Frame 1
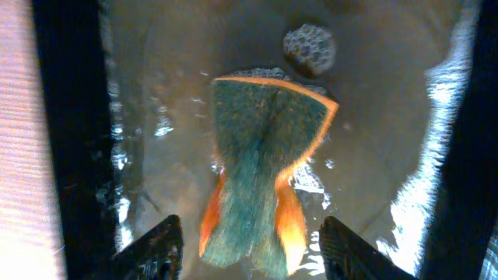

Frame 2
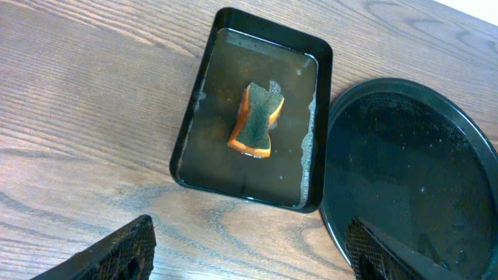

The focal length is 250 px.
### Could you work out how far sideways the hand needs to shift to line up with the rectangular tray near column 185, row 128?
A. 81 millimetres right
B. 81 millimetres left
B. 81 millimetres left

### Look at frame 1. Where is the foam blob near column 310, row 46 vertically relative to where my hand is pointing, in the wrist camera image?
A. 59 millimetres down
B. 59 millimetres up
B. 59 millimetres up

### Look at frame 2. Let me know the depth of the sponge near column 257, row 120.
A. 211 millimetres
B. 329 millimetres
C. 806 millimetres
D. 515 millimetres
B. 329 millimetres

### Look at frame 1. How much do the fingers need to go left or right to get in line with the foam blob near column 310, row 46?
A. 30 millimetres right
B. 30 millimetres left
A. 30 millimetres right

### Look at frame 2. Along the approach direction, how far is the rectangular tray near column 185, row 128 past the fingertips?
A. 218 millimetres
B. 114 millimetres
A. 218 millimetres

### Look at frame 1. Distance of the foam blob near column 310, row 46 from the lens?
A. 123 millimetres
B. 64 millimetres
A. 123 millimetres

